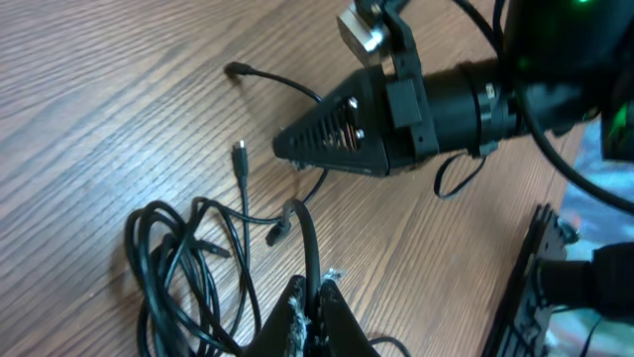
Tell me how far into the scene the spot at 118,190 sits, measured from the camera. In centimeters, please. 23.5 cm
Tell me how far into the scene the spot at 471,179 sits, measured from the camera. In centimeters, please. 46.8 cm
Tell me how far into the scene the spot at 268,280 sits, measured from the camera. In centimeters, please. 28.2 cm
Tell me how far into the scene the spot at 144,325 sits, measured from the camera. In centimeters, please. 22.5 cm
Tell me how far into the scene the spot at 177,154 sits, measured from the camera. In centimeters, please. 26.3 cm
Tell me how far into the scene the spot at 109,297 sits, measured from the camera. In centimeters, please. 21.9 cm
